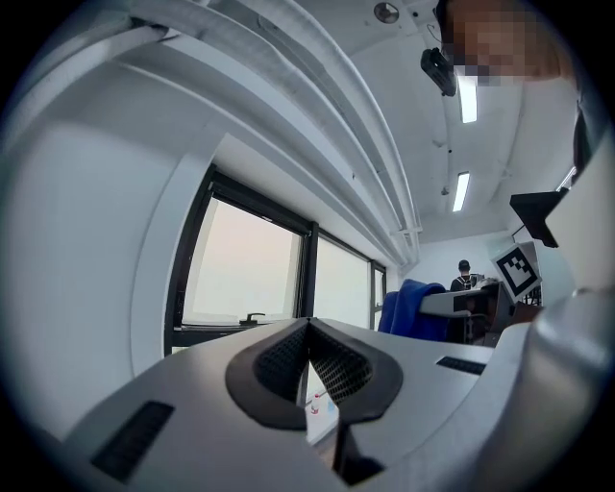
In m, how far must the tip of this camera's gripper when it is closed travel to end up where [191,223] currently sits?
0.753

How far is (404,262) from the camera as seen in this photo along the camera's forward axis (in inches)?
121.95

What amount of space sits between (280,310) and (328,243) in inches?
33.10

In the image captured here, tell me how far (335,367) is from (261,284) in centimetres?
96.8

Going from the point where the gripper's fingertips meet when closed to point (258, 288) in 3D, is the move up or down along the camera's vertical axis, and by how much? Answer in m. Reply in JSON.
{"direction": "down", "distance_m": 0.236}

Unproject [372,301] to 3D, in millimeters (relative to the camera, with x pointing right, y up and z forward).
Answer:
(1113, -935, 2260)

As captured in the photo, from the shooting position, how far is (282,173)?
744mm

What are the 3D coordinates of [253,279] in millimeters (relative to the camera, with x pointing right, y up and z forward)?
(-359, -218, 921)

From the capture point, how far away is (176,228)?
349mm

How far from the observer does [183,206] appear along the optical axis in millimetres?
367

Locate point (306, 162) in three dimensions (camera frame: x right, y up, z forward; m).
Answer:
(-0.006, 0.542, 0.859)

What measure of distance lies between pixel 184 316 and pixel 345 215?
1.291 m

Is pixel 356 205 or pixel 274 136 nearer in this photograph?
pixel 274 136

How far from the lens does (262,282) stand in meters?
0.970

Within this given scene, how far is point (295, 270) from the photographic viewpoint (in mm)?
1205

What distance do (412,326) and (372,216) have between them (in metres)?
1.423

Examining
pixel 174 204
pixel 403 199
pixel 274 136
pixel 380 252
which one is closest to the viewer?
pixel 174 204

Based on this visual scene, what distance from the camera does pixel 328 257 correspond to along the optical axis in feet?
4.945

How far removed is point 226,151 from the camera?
1.936 feet

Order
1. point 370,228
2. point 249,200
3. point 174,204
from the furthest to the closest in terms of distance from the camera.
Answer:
point 370,228, point 249,200, point 174,204

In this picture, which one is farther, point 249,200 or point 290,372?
point 249,200

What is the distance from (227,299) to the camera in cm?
77.6

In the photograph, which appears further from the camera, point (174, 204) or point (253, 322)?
point (253, 322)

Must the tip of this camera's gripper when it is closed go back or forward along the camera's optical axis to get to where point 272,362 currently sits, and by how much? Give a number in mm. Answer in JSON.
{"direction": "back", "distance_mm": 45}

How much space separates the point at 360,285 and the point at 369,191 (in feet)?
4.818

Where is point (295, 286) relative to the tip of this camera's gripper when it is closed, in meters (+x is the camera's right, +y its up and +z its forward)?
(-0.103, -0.279, 1.054)

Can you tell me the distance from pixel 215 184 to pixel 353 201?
1.057 metres
